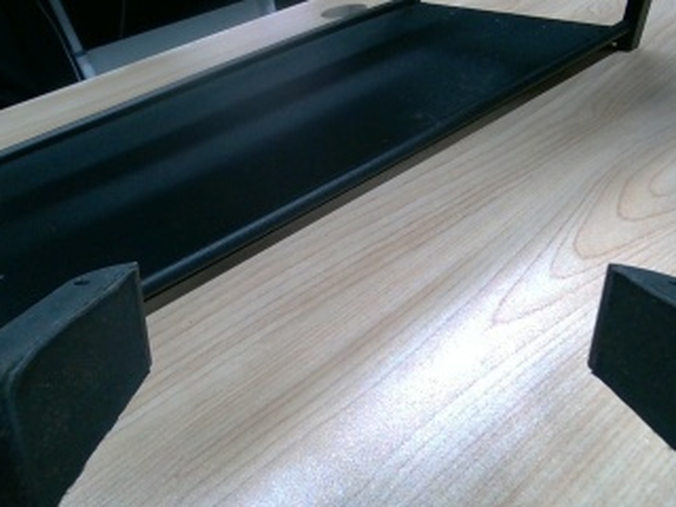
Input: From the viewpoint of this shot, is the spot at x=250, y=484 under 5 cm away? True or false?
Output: False
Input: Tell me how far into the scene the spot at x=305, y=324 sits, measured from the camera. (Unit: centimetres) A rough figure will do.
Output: 15 cm
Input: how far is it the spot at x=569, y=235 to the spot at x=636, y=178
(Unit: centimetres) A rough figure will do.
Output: 5 cm
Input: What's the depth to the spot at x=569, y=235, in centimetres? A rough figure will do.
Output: 17 cm
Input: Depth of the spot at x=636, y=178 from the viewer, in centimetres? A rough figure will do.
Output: 19 cm
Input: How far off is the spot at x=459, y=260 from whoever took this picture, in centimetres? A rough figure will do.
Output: 16 cm
